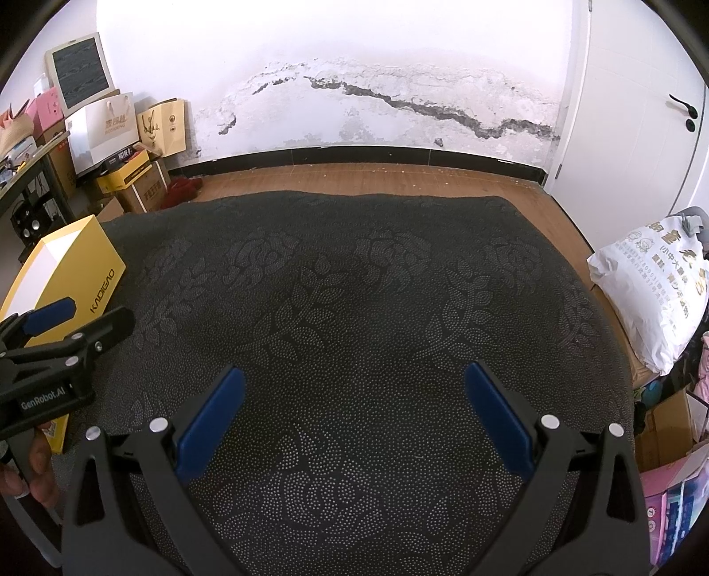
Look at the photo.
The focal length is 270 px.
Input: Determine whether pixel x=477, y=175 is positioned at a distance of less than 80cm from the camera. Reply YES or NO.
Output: NO
